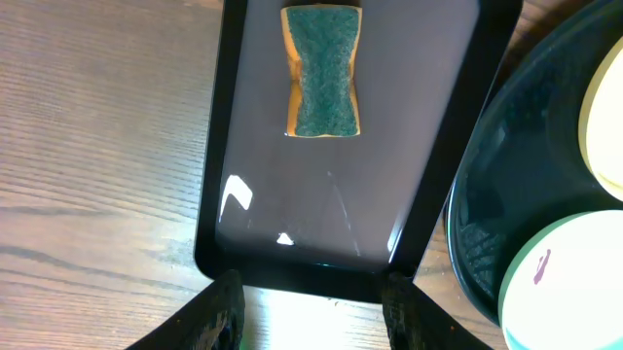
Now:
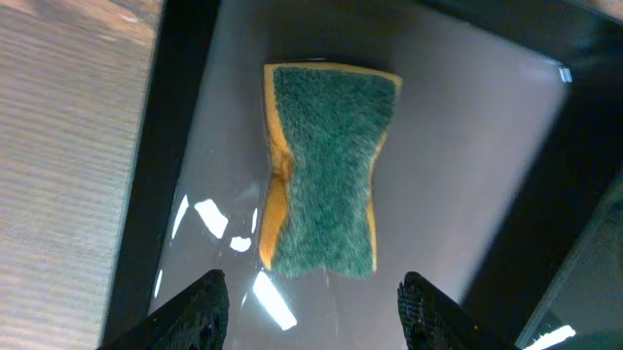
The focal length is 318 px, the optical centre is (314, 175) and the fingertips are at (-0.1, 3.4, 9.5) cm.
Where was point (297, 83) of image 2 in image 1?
[300, 15]
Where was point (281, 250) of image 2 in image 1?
[300, 120]
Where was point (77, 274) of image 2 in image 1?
[177, 160]
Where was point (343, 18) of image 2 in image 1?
out of view
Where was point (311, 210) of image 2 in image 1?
[316, 95]
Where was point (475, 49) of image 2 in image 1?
out of view
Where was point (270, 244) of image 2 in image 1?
[293, 122]
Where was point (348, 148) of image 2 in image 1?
[334, 53]
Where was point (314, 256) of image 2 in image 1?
[321, 126]
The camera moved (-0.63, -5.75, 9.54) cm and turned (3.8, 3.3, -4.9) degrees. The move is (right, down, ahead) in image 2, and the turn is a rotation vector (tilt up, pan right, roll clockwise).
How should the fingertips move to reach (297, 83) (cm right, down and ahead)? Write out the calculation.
In image 1: (300, 15)
Lens distortion: small
Corrected for the turn = (300, 15) rotated by (-3.8, -3.3, 4.9) degrees = (295, 39)
Disparity in y = 39 - 83 = -44 px
Pixels from centre = 39 - 175 = -136 px
Depth = (focal length · move down - pixels from centre · move ahead) / disparity = (318 · (-5.75) - (-136) · 9.54) / (-44) = (-1828.5 - (-1297.44)) / (-44) = -531.06 / (-44) = 12.1 cm
Right of the camera = (x - centre x) · depth / focal length = (297 - 314) · 12.1 / 318 = -0.6 cm
Down from the camera = (y - centre y) · depth / focal length = (83 - 175) · 12.1 / 318 = -3.5 cm
From the fingertips = (right, down, depth) - fingertips = (-0.6, -3.5, 12.1) - (-0.1, 3.4, 9.5) = (-0.5, -6.9, 2.6) cm
Between the fingers? no
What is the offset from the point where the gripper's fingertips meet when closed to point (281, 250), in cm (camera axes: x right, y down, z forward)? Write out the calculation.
In image 1: (300, 120)
Lens distortion: small
Corrected for the turn = (300, 120) rotated by (-3.8, -3.3, 4.9) degrees = (286, 140)
Disparity in y = 140 - 250 = -110 px
Pixels from centre = 140 - 175 = -35 px
Depth = (focal length · move down - pixels from centre · move ahead) / disparity = (318 · (-5.75) - (-35) · 9.54) / (-110) = (-1828.5 - (-333.9)) / (-110) = -1494.6 / (-110) = 13.6 cm
Right of the camera = (x - centre x) · depth / focal length = (281 - 314) · 13.6 / 318 = -1.4 cm
Down from the camera = (y - centre y) · depth / focal length = (250 - 175) · 13.6 / 318 = 3.2 cm
From the fingertips = (right, down, depth) - fingertips = (-1.4, 3.2, 13.6) - (-0.1, 3.4, 9.5) = (-1.3, -0.2, 4.1) cm
Between the fingers? no
